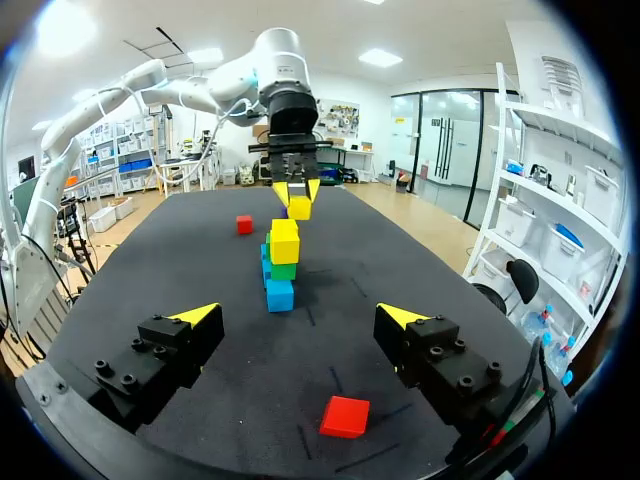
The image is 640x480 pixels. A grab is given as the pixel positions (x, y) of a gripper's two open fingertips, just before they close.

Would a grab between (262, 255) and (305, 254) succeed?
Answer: Yes

